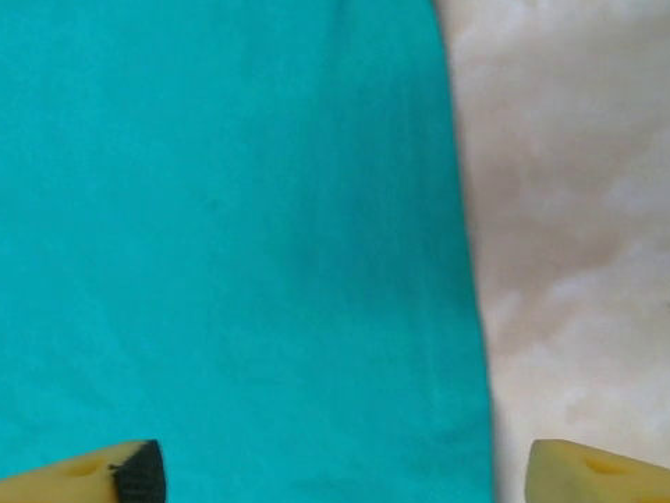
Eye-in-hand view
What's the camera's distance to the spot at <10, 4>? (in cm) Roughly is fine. 31
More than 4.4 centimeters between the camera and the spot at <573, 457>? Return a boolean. true
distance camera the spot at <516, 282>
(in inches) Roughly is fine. 7
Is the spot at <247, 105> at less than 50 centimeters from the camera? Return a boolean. true
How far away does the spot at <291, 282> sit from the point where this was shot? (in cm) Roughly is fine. 21
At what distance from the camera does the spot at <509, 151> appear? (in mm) 188
